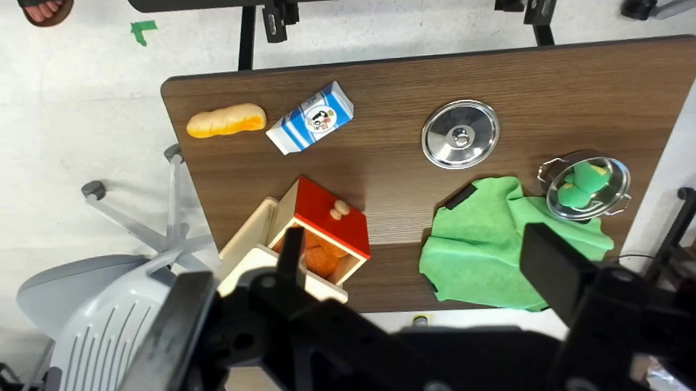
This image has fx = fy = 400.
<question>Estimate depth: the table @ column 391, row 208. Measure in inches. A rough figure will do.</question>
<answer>23in.</answer>
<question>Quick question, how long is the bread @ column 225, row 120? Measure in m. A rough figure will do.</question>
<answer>0.10m.</answer>
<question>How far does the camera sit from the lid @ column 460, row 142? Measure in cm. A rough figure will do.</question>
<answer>51cm.</answer>
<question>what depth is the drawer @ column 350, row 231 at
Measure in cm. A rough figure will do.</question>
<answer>54cm.</answer>
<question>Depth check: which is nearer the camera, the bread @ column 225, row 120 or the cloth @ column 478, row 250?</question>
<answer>The bread.</answer>
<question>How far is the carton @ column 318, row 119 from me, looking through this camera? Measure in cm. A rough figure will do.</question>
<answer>46cm.</answer>
